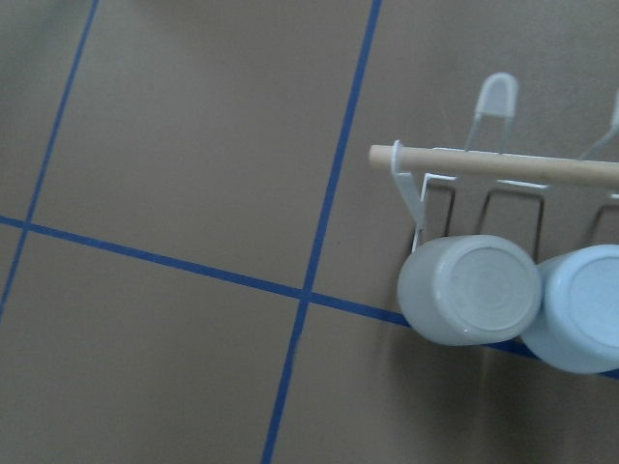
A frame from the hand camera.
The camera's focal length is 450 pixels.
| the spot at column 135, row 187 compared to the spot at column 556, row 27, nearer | the spot at column 556, row 27 |
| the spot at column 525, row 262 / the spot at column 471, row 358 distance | 169 millimeters |
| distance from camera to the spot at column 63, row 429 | 494 millimeters |
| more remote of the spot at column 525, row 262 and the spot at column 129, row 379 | the spot at column 129, row 379 |
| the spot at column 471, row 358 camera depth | 373 millimeters |
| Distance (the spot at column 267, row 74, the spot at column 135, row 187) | 201 millimeters |
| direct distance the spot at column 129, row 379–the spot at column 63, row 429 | 102 millimeters |
